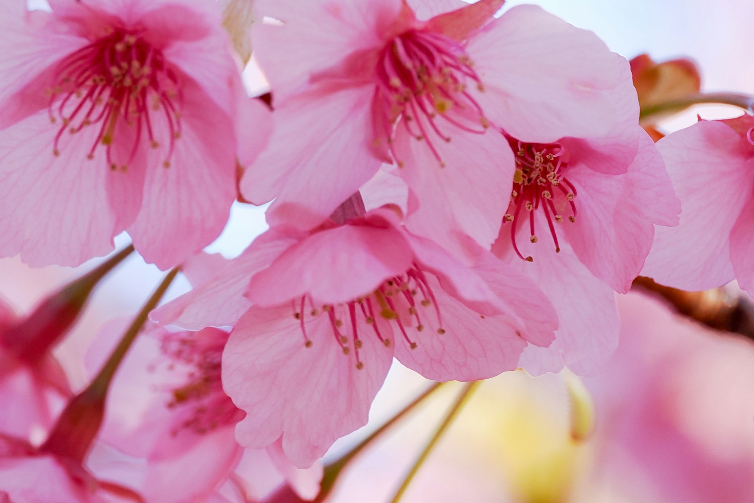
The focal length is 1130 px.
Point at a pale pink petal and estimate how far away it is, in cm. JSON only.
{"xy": [186, 184], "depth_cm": 9.7}
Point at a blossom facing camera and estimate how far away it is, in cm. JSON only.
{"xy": [354, 321], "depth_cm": 10.3}
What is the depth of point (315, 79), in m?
0.09
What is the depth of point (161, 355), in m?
0.14
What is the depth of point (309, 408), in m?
0.10
